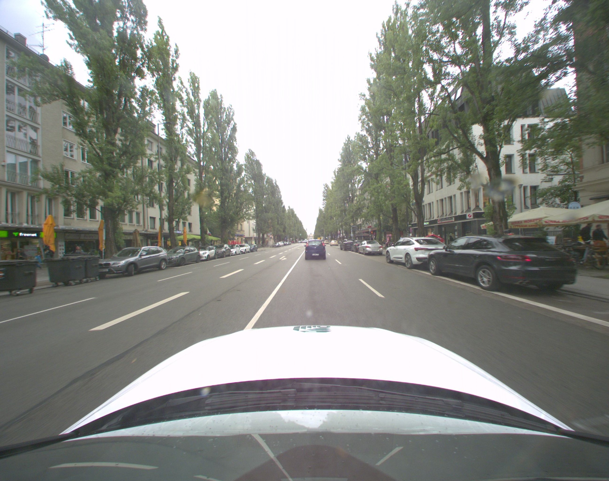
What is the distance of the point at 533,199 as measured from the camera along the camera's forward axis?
24921 mm

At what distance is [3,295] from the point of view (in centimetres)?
882

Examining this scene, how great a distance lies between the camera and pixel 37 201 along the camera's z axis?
19666mm

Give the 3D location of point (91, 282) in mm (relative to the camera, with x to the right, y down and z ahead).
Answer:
(-10937, 2144, 11499)

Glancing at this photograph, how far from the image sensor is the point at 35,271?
29.4 ft

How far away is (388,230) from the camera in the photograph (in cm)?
5529

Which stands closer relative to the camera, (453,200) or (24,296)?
(24,296)

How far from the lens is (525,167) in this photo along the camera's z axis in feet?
29.5

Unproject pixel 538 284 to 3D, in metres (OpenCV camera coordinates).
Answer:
(6.68, 1.31, 6.64)

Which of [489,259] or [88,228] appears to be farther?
[88,228]

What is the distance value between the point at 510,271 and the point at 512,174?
2578 centimetres

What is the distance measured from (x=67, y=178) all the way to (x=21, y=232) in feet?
21.5

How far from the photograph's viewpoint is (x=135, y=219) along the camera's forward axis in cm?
3041

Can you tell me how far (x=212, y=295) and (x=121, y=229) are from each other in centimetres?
1732

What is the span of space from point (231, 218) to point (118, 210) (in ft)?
86.1

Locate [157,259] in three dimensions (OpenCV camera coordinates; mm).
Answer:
(-10166, 1350, 15282)

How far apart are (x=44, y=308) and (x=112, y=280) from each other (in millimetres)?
6057

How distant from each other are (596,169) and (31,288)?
2799cm

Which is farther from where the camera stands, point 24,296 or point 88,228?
point 88,228

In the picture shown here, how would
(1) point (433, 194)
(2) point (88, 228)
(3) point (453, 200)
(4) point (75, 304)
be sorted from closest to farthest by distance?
(4) point (75, 304) → (2) point (88, 228) → (3) point (453, 200) → (1) point (433, 194)

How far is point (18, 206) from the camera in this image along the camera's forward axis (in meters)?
18.4

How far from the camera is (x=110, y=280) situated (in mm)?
11634

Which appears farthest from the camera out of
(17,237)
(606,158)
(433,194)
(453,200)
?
(433,194)
